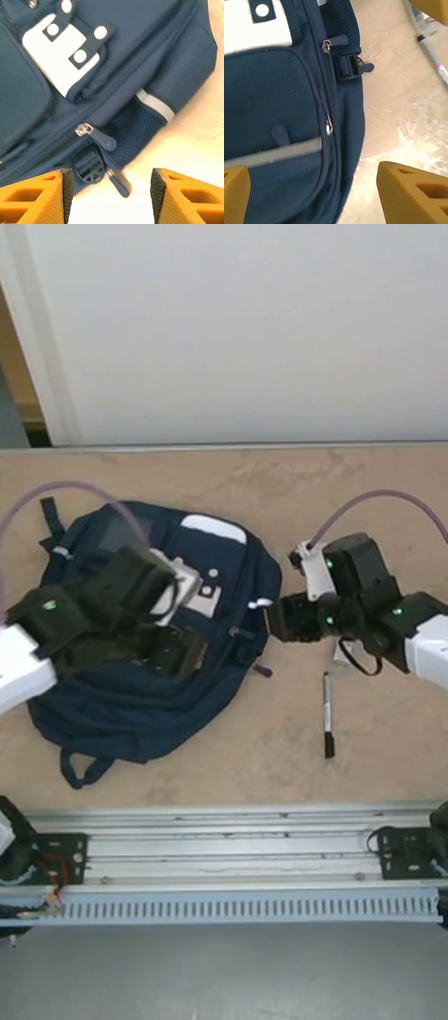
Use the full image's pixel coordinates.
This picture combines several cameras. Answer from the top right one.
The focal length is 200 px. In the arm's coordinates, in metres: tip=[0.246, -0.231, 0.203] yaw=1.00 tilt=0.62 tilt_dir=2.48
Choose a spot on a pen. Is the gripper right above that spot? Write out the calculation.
Pen: at (447, 78)
Spot straight below the gripper: (304, 153)
Offset right in the picture ≈ 0.214 m
Offset up in the picture ≈ 0.097 m
Picture right, in the arm's axes = (cos(yaw), sin(yaw)) = (cos(1.00), sin(1.00)) = (0.540, 0.841)
Picture up, in the arm's axes = (-sin(yaw), cos(yaw)) = (-0.841, 0.540)
Move = offset right · picture right + offset up · picture up = 0.214 · (0.540, 0.841) + 0.097 · (-0.841, 0.540) = (0.034, 0.232) m
New position = tip + move = (0.246, -0.231) + (0.034, 0.232) = (0.280, 0.001) m
Distance to move = √(0.034² + 0.232²) = 0.234 m
Lined up (within 0.02 m)? 0.234 ≥ 0.02, so no
